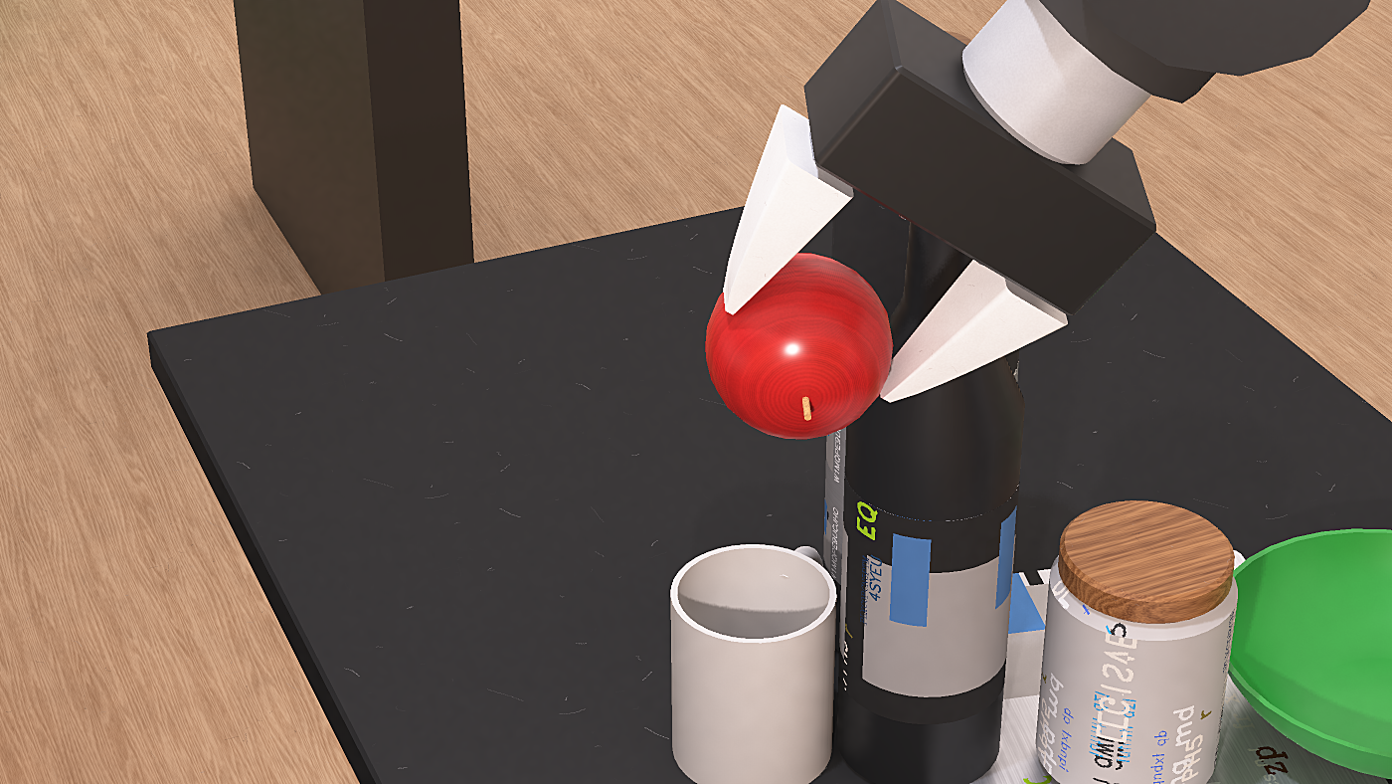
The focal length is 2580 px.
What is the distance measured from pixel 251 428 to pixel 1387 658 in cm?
62.2

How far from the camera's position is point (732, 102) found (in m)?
3.782

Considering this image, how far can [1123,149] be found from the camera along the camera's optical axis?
90.4cm

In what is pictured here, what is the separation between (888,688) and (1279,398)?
41.9cm

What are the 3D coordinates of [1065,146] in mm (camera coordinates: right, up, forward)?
(121, 80, 847)

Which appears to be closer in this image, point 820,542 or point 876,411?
point 876,411

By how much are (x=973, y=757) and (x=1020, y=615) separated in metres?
0.132

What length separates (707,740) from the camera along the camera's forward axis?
3.818 ft

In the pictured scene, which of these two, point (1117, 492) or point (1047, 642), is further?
point (1117, 492)

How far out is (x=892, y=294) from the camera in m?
1.138

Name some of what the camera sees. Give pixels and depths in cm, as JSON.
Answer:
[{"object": "mug", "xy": [753, 683], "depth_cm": 113.8}, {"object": "jar", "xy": [1136, 647], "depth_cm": 110.8}]

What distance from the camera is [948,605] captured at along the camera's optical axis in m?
1.117

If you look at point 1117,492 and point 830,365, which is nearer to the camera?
point 830,365

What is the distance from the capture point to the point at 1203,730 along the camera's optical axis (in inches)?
45.05

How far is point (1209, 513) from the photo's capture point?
4.476ft

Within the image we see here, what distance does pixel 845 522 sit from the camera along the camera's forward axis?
3.714 ft

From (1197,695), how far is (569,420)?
0.445 meters

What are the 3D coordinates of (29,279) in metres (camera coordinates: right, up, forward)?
(-0.863, 0.146, 3.345)
